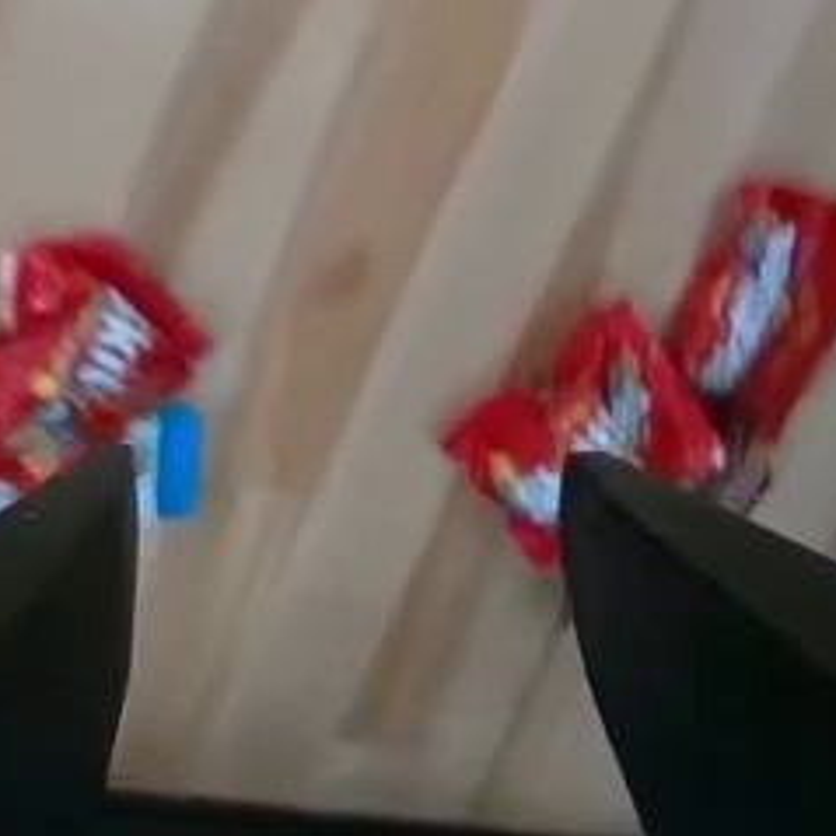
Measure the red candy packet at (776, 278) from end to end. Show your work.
True size ≈ 7.4 cm
Edge pixels: (709, 401), (822, 196)
Size in the image = √((822 − 709)² + (401 − 196)²) = 234 px
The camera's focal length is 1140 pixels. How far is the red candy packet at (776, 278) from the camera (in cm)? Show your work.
Distance from the camera = focal length × true size ÷ size in the image = 1140 × 7.4 ÷ 234 = 36.1 cm
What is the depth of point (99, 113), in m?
0.29
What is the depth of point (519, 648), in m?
0.39
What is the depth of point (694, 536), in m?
0.09
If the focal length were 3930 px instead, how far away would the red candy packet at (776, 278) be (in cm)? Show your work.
Distance from the camera = focal length × true size ÷ size in the image = 3930 × 7.4 ÷ 234 = 124.3 cm
